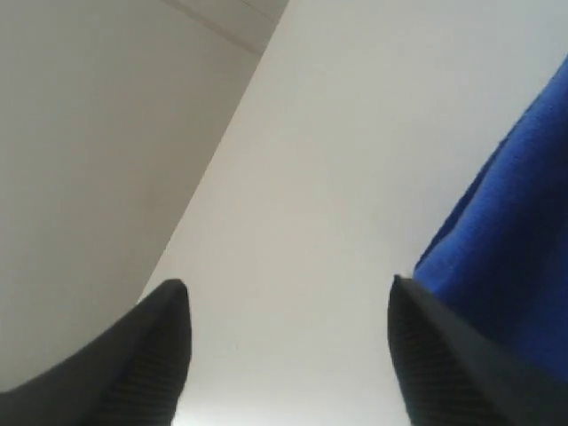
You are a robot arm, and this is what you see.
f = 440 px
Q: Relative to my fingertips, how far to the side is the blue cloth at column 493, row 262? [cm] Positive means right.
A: 6.7
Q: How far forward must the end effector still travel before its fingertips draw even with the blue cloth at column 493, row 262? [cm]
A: 2.5
